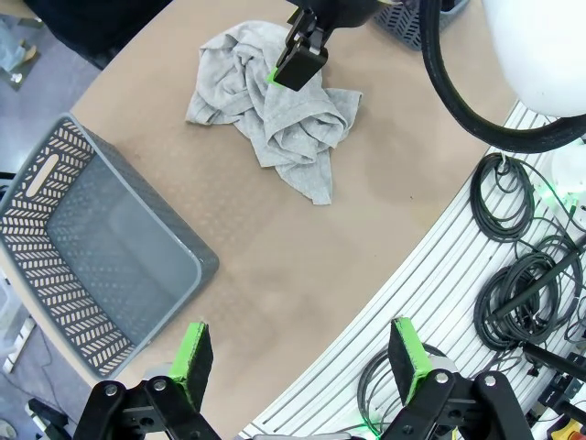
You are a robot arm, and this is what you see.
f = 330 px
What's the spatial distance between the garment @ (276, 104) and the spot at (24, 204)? The actual distance between the garment @ (276, 104) and the spot at (24, 204) is close to 0.414 m.
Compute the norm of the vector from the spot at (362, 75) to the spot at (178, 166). Taking depth into account, the spot at (362, 75) and the spot at (178, 166) are 0.316 m apart.
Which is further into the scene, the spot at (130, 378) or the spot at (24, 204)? Comparing the spot at (130, 378) with the spot at (24, 204), the object at greater depth is the spot at (130, 378).
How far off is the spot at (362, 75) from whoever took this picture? The estimated depth of the spot at (362, 75) from the camera is 0.474 m.
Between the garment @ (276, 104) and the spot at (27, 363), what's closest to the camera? Of the two, the garment @ (276, 104) and the spot at (27, 363), the one nearest the camera is the garment @ (276, 104).
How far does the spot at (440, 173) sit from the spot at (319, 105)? Going straight from the spot at (319, 105) to the spot at (440, 173) covers 0.216 m.
